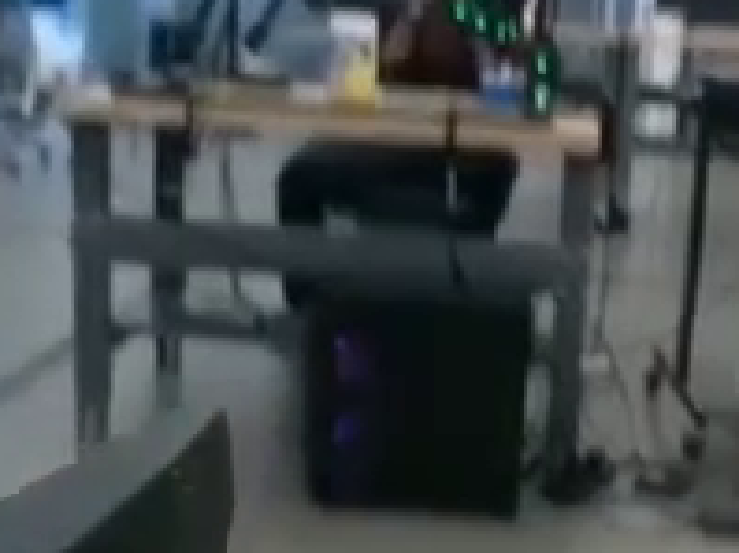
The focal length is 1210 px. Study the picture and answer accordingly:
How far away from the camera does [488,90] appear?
3.106 metres

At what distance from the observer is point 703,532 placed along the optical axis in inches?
101.12

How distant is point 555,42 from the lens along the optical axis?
3.159 meters

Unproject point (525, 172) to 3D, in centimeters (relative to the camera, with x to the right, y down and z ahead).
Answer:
(39.6, -26.0, 297.9)

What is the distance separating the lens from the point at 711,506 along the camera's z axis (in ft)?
8.819

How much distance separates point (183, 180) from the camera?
10.127 ft

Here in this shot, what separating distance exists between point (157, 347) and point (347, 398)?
84.0 centimetres

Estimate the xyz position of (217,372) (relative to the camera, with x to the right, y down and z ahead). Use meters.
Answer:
(-0.405, 0.266, 3.447)

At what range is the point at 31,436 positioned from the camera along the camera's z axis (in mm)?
2987

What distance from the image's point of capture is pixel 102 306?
2.975 m

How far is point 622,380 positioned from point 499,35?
1.050m

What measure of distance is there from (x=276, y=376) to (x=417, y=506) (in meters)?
0.835

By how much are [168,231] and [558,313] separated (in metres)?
0.928

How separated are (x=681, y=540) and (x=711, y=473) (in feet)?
1.271

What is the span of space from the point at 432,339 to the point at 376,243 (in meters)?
0.289

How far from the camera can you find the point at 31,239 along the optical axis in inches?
180.50

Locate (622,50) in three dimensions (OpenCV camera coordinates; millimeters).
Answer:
(808, -721, 3746)

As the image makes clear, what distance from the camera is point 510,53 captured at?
317.0 cm
